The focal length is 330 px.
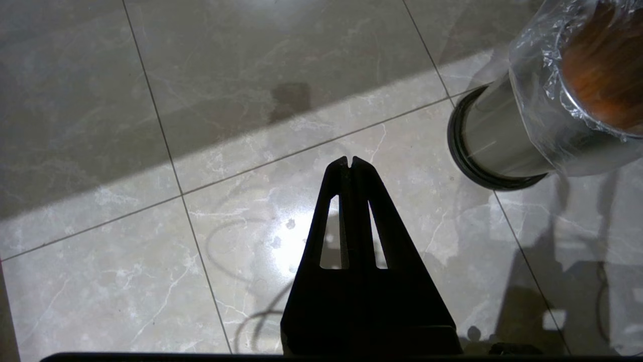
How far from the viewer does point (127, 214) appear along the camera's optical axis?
26.32 inches

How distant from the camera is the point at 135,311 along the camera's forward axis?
63.6cm

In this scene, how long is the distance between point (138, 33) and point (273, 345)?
73.5 cm

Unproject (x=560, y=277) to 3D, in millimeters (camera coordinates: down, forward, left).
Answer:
(182, 650, -477)

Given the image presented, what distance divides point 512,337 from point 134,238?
30.23 inches

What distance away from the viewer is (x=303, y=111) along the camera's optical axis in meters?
0.71

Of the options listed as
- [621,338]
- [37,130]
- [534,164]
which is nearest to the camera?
[534,164]

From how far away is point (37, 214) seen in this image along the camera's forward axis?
0.67 metres

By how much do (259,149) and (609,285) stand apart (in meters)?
0.76

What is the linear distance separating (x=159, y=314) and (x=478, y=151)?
27.30 inches

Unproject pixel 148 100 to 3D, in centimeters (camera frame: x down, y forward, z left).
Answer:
(-18.5, 71.3, 37.3)

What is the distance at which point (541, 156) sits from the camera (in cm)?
52.3

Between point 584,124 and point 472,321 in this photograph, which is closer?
point 584,124

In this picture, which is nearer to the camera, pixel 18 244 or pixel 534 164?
pixel 534 164

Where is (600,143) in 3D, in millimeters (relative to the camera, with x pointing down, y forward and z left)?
(-51, 393, -337)

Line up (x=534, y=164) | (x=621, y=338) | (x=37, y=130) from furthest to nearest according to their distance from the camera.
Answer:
(x=37, y=130)
(x=621, y=338)
(x=534, y=164)

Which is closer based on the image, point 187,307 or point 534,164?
point 534,164

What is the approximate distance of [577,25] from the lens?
40.3 centimetres

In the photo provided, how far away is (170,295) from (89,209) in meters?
0.25

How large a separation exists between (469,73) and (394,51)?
175 millimetres

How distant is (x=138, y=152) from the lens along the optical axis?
2.268 ft

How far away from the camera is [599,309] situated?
639 millimetres

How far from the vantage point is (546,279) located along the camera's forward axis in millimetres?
649
